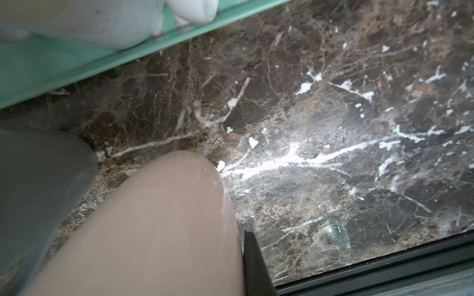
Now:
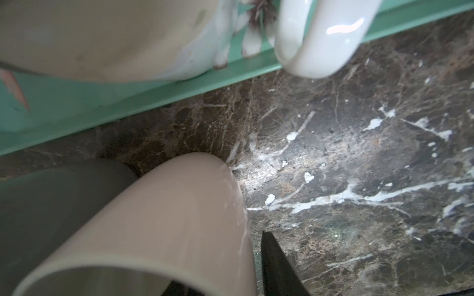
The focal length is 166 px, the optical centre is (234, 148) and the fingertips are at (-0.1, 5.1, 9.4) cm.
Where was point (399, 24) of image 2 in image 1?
out of view
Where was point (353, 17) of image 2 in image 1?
out of view
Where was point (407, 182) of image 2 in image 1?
[342, 143]
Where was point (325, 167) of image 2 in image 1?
[267, 132]
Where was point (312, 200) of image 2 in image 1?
[260, 164]
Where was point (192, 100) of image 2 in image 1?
[136, 70]
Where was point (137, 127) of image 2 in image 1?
[87, 99]
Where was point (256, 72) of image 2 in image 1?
[185, 36]
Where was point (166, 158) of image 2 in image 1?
[117, 129]
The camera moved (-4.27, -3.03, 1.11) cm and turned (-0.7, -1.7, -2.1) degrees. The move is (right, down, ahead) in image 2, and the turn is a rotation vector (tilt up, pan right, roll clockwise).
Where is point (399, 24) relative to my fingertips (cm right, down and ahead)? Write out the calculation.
Same point in image 1: out of view, so can't triangulate
Depth by eye ~ 9.4 cm
Right of the camera ~ 9.3 cm
Down from the camera ~ -6.6 cm
Offset = (right, down, depth) - fingertips = (9.3, -6.6, 9.4) - (-0.1, 5.1, 9.4) = (9.4, -11.7, 0.0) cm
If I closed now, would that point be between the fingertips? no
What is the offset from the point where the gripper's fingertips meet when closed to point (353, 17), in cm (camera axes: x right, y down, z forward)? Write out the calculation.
Same point in image 1: out of view, so can't triangulate
Depth by eye ~ 4.2 cm
Right of the camera ~ 3.0 cm
Down from the camera ~ -3.1 cm
Offset = (right, down, depth) - fingertips = (3.0, -3.1, 4.2) - (-0.1, 5.1, 9.4) = (3.1, -8.2, -5.2) cm
If I closed now, would that point be between the fingertips? no
